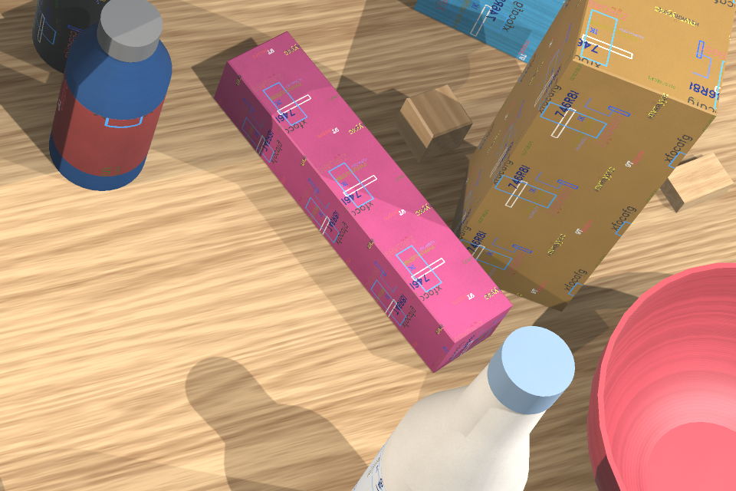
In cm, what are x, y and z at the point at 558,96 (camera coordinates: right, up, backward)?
(8.9, 7.0, -83.0)

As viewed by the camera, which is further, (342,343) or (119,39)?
(342,343)

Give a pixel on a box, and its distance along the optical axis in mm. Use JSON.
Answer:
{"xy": [589, 138], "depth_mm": 850}

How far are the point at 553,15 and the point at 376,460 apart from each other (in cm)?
34.1

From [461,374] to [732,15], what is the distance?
23.7 centimetres

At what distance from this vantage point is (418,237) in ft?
3.061

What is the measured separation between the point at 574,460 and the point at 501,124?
7.14 inches

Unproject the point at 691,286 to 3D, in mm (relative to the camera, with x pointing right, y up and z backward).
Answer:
(169, -21, -930)

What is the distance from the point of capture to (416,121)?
98.8 centimetres

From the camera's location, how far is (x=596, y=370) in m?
0.884

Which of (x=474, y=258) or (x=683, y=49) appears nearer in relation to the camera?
(x=683, y=49)

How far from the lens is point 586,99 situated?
32.56 inches

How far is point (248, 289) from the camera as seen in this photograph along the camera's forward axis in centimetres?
93.4

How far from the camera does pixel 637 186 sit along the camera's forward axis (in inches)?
34.31

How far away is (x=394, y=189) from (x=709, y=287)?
17.4cm

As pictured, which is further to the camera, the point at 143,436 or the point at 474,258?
the point at 474,258

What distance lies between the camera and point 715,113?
814 millimetres

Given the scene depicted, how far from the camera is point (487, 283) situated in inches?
36.63
